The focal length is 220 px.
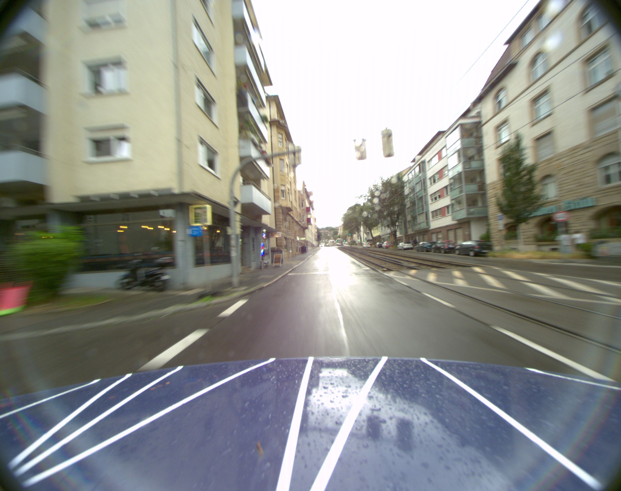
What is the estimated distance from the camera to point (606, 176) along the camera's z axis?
51.0ft

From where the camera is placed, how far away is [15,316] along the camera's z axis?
5.41m

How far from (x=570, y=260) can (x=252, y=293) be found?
18002mm

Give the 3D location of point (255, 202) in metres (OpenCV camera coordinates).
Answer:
(-3.35, -2.68, 12.85)

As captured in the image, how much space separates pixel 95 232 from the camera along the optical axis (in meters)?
9.86

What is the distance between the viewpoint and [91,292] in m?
8.64

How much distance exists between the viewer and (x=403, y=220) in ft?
140

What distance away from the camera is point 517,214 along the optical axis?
15638 millimetres

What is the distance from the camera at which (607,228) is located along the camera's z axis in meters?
13.7

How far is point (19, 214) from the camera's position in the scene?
8.16 metres

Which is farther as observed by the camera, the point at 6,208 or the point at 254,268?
the point at 254,268

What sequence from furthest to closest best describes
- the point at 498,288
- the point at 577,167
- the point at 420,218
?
1. the point at 420,218
2. the point at 577,167
3. the point at 498,288

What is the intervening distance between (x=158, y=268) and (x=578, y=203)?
25.1m

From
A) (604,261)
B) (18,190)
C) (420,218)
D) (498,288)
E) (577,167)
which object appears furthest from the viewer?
(420,218)

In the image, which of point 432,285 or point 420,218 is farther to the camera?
point 420,218

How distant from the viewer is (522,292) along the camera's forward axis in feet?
22.1

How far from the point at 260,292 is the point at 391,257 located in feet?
73.5

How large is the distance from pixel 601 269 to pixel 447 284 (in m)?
8.94

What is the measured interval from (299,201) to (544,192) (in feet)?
116

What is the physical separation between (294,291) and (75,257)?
6.59 meters

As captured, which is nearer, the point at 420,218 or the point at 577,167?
the point at 577,167

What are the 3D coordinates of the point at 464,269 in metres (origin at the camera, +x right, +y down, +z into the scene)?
(9.35, 1.28, 13.31)

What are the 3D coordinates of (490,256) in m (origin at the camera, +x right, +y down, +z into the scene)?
(14.32, 0.67, 17.50)
